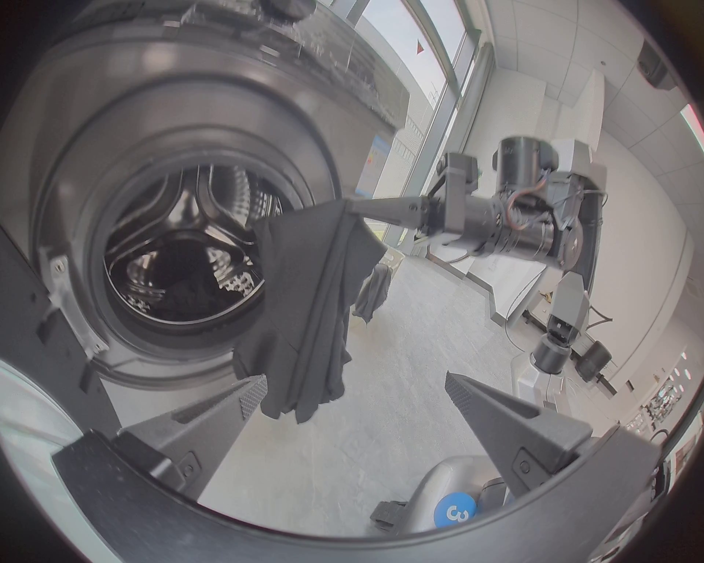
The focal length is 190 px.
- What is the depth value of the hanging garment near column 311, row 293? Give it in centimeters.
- About 20.2 cm
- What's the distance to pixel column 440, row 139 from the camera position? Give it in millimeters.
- About 1386 mm
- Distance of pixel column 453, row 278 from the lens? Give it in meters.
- About 2.175 m
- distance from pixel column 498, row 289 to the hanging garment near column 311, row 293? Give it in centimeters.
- About 223.9 cm
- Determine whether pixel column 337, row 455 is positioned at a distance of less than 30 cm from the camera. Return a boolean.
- False
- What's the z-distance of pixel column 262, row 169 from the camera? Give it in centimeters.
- About 18.9 cm
